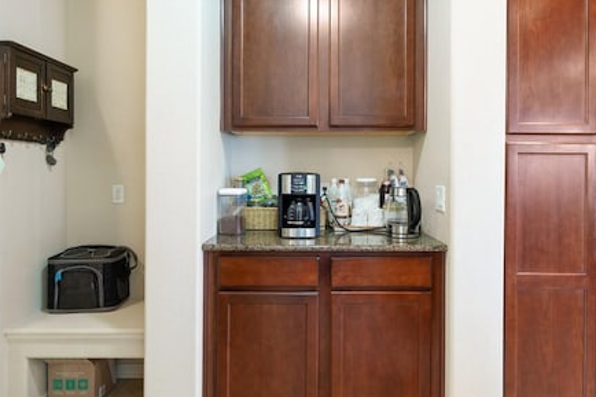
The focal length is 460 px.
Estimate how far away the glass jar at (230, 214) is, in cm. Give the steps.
Edge pixels: (231, 187), (231, 236)
Physical span ≈ 26.2 cm
Span in the image = 236 - 187 = 49 px
Depth = focal length * physical span / span in the image = 460 * 26.2 / 49 = 246.0 cm
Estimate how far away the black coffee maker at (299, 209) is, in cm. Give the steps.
Edge pixels: (298, 171), (298, 238)
Physical span ≈ 34.3 cm
Span in the image = 238 - 171 = 67 px
Depth = focal length * physical span / span in the image = 460 * 34.3 / 67 = 235.5 cm
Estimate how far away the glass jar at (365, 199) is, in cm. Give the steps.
Edge pixels: (367, 178), (367, 227)
Physical span ≈ 28.0 cm
Span in the image = 227 - 178 = 49 px
Depth = focal length * physical span / span in the image = 460 * 28.0 / 49 = 262.9 cm
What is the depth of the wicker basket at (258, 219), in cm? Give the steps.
Edge pixels: (242, 218), (278, 218)
Physical span ≈ 20.1 cm
Span in the image = 278 - 242 = 36 px
Depth = focal length * physical span / span in the image = 460 * 20.1 / 36 = 256.8 cm
